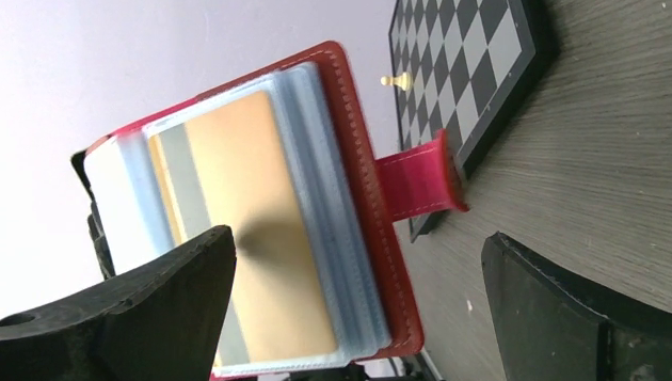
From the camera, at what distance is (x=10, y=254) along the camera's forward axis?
73.7 cm

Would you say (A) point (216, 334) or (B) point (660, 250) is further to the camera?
(B) point (660, 250)

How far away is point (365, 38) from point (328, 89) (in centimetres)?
62.5

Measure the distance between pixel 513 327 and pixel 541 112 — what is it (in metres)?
0.198

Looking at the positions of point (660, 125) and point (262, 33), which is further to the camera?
point (262, 33)

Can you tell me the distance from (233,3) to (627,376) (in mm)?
748

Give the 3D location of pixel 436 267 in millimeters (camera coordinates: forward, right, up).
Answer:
(489, 108, -82)

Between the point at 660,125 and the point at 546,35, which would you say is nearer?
the point at 660,125

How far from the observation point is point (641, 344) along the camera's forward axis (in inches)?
2.41

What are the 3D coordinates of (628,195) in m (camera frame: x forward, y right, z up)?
(0.199, 0.133, -0.002)

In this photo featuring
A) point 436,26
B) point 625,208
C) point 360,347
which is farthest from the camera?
point 436,26

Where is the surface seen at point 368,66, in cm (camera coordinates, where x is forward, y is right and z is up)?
(74.1, 5.3, 19.9)

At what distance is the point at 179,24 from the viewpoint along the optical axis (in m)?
0.712

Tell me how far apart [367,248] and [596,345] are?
82 millimetres

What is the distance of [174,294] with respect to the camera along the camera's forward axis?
105 millimetres

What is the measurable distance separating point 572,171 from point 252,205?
0.181m

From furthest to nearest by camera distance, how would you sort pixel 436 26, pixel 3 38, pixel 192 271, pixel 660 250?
pixel 3 38, pixel 436 26, pixel 660 250, pixel 192 271

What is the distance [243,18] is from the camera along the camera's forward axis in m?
0.718

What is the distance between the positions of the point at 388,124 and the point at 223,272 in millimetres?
641

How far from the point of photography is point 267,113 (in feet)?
0.489

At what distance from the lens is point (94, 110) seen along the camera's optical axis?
2.357 feet

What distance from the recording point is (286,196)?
5.88 inches

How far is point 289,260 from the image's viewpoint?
0.151 m
